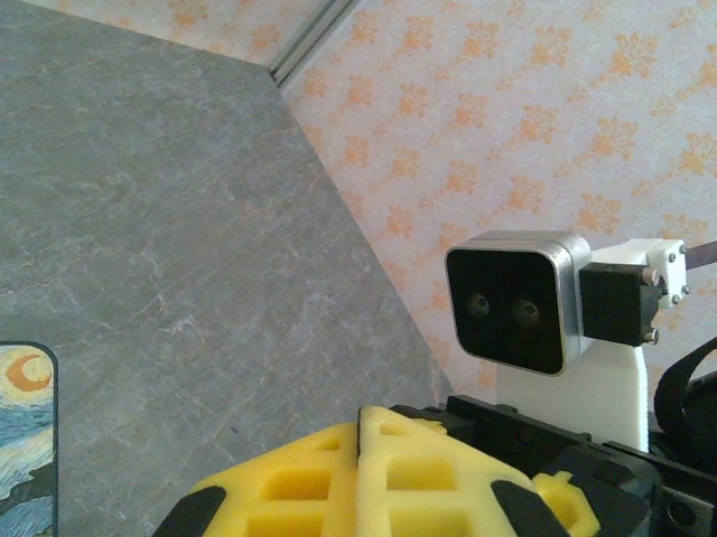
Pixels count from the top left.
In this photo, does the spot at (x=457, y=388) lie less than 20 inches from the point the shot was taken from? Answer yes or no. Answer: No.
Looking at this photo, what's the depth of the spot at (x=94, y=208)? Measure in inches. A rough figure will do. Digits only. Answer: 15
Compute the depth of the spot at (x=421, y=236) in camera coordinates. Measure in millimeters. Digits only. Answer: 702
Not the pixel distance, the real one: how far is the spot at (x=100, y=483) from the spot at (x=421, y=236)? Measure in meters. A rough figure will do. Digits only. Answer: 0.53
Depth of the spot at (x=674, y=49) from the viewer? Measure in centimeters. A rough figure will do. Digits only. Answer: 49
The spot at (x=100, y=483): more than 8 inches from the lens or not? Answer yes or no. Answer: Yes.
